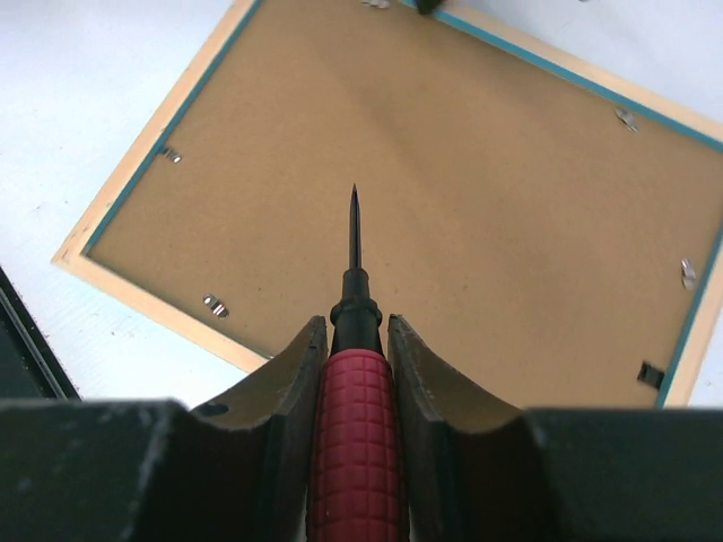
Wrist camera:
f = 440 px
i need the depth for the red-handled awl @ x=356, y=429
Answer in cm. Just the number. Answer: 10.0
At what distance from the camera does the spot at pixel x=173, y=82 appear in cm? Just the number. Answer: 35.7
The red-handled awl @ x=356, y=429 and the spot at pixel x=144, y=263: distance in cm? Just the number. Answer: 27.3
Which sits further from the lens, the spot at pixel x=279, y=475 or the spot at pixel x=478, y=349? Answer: spot at pixel x=478, y=349
